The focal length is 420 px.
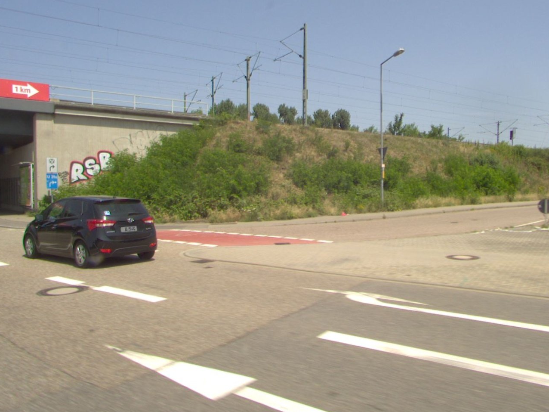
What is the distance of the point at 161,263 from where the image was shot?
1050 cm

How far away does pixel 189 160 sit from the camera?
83.3 feet

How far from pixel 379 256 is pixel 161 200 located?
14838 mm

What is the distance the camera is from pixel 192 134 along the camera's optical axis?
27.6 m

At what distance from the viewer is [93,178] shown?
25.1 meters

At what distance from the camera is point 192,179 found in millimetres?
23758

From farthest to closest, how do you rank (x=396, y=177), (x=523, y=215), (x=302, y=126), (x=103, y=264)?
(x=302, y=126) > (x=396, y=177) > (x=523, y=215) > (x=103, y=264)

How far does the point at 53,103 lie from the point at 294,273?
952 inches

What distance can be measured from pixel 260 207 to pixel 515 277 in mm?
15386

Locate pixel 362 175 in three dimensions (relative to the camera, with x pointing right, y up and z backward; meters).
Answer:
(5.90, 1.96, -27.92)

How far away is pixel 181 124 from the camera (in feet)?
102

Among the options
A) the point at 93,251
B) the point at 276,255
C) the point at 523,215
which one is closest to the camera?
the point at 93,251

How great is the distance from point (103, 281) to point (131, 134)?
75.5 feet

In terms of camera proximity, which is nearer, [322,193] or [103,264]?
[103,264]

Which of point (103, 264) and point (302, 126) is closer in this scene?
point (103, 264)

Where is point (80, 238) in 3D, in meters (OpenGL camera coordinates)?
(-4.30, -0.69, -9.81)

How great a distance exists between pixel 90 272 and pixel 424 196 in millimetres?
23683

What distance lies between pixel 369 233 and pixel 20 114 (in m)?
24.0

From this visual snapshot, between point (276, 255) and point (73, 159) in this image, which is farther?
point (73, 159)

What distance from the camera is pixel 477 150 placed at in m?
46.1

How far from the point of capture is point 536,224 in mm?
18685

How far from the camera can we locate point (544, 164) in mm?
47514

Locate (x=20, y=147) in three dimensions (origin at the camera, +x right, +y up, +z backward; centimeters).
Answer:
(-1811, 401, -3174)
